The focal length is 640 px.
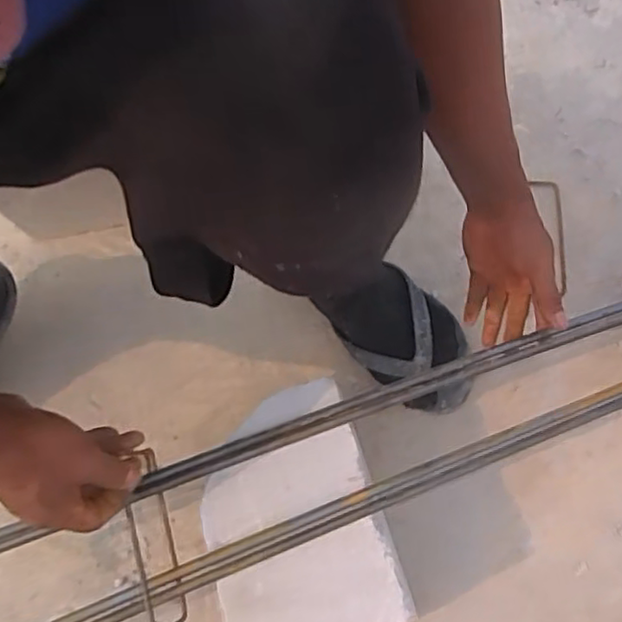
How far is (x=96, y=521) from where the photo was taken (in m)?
0.542

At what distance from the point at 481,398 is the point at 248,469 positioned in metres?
0.252

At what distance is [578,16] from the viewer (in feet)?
2.748

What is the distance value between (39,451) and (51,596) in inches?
11.44

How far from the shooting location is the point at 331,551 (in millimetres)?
550

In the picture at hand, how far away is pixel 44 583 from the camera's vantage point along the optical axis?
0.708 metres

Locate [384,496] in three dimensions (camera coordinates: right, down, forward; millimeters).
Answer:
(70, 162, 556)

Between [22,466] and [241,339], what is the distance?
301 millimetres

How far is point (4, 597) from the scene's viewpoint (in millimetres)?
711

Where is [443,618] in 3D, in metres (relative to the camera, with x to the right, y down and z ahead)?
(0.134, 0.298, 0.610)

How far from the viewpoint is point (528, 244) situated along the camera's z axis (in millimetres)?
523

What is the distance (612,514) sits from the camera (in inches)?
23.86

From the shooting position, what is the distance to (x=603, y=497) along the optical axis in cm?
61.5

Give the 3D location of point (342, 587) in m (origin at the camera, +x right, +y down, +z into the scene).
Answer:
(0.033, 0.229, 0.537)

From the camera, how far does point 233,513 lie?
1.913 feet
